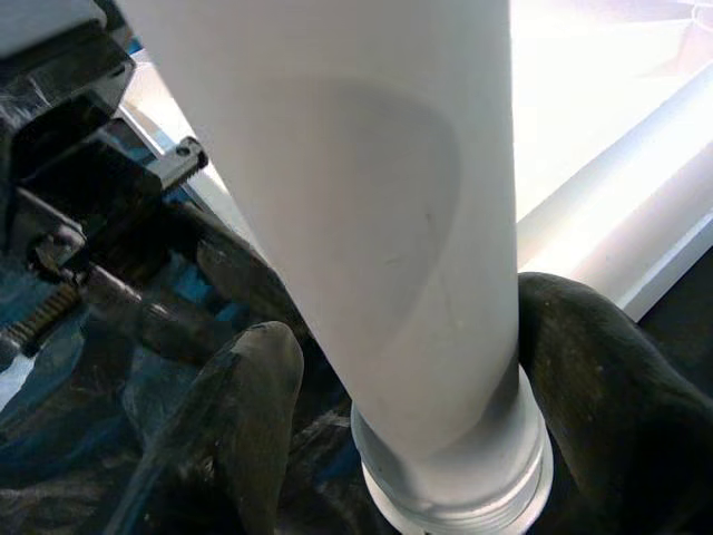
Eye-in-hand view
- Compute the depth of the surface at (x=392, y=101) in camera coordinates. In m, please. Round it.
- 0.05 m.
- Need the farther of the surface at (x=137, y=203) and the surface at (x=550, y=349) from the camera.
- The surface at (x=137, y=203).
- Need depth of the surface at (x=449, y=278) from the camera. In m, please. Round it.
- 0.06 m.
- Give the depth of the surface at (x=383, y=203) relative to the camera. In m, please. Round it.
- 0.06 m.
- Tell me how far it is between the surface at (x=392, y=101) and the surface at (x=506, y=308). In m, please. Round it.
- 0.04 m.
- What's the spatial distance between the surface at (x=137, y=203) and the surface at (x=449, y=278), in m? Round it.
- 0.12 m.
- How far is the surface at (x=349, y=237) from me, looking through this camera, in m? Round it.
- 0.06 m.
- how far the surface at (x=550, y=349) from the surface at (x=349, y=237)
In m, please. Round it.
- 0.04 m.
